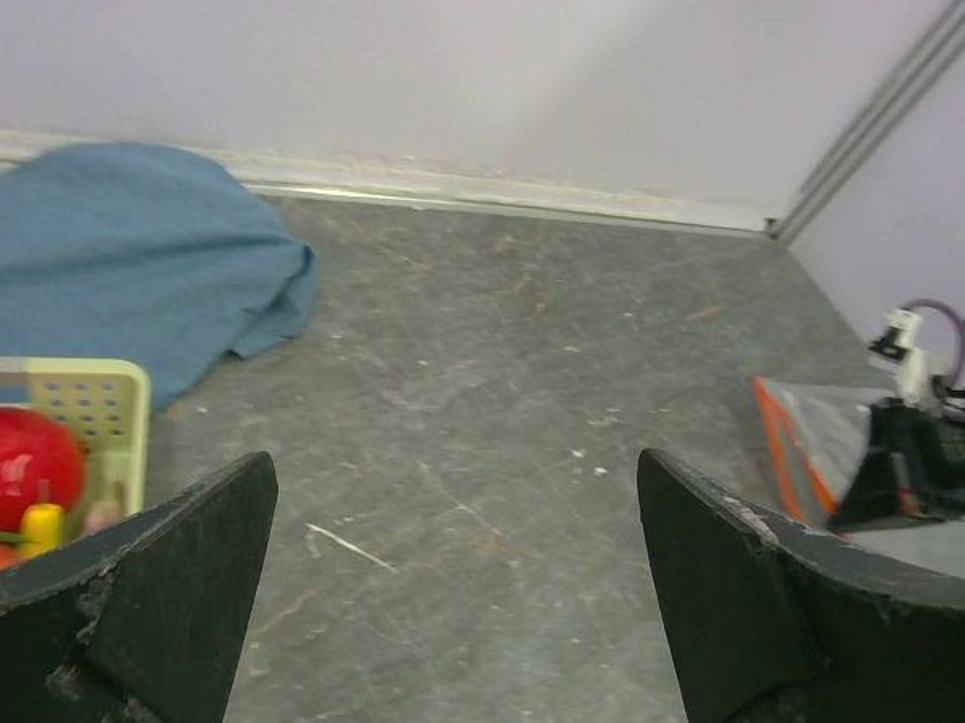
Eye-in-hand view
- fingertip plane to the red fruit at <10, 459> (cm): 10.1
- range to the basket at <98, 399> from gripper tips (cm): 31.8
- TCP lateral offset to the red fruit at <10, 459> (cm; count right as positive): -23.9
